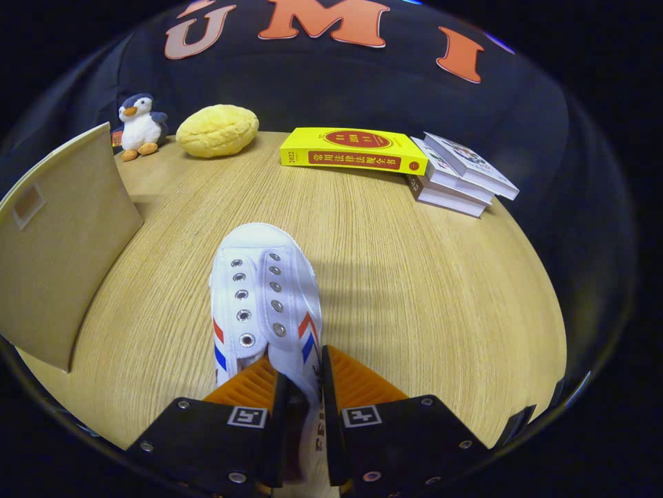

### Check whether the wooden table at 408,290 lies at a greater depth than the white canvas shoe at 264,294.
yes

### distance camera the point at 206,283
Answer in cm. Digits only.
19.4

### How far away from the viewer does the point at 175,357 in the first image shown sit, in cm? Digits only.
13.6

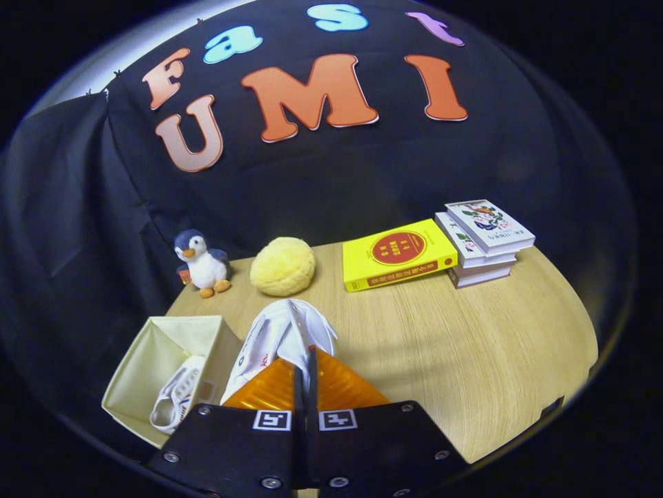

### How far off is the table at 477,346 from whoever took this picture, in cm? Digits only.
30.8

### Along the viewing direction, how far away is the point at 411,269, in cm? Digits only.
46.7

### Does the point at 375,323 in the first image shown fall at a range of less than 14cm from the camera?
no

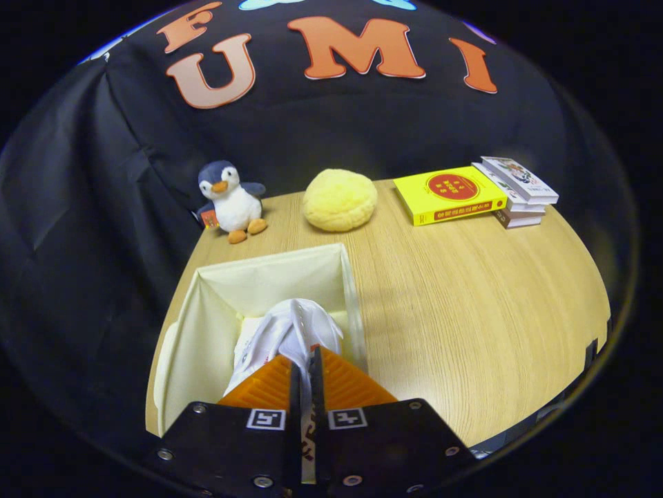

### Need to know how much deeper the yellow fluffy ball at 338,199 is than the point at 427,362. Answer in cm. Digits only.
15.4

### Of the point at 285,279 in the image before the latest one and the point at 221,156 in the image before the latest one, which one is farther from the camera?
point at 221,156 in the image before the latest one

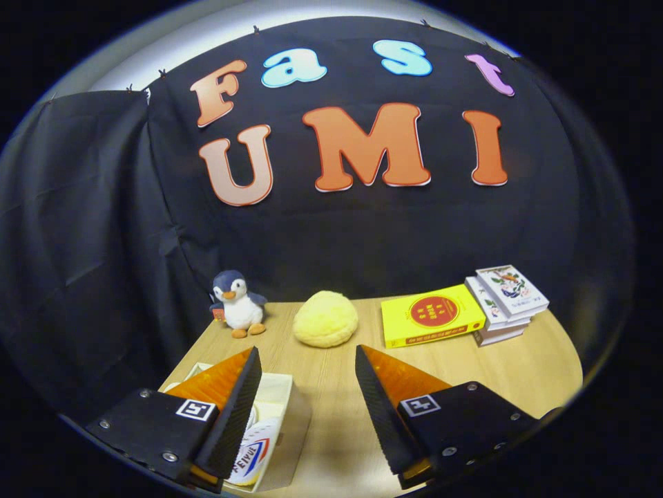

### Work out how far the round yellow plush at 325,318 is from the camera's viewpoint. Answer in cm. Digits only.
49.8

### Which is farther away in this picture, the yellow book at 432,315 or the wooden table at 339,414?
yellow book

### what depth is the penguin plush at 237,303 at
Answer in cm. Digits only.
57.3

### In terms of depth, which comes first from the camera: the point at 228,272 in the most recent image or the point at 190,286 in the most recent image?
point at 228,272 in the most recent image

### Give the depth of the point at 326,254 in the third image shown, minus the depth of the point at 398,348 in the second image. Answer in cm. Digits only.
-11.9

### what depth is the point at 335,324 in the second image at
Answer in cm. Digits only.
43.5

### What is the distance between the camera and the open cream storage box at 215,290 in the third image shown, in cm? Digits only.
26.9

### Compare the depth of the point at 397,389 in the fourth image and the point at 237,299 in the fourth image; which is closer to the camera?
point at 397,389 in the fourth image

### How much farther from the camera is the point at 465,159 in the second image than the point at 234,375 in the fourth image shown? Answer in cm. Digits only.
47.4

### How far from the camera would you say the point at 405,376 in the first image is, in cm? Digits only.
16.0

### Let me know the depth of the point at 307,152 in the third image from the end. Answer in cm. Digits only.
62.2

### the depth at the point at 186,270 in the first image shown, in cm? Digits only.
20.0

